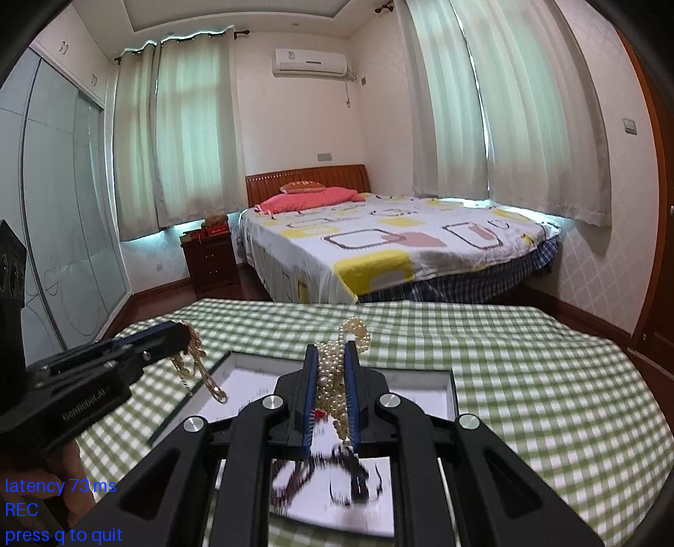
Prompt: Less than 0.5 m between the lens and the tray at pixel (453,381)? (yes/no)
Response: yes

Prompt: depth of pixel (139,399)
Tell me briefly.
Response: Somewhere near 0.314 m.

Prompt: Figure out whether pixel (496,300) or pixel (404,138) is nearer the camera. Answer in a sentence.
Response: It looks like pixel (496,300) is nearer.

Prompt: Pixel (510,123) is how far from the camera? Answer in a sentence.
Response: That's 1.036 m.

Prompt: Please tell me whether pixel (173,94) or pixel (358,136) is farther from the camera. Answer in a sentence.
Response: My answer is pixel (358,136).

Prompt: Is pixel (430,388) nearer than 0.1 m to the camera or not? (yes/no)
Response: no

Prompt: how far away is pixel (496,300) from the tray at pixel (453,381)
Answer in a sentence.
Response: My estimate is 0.873 m.

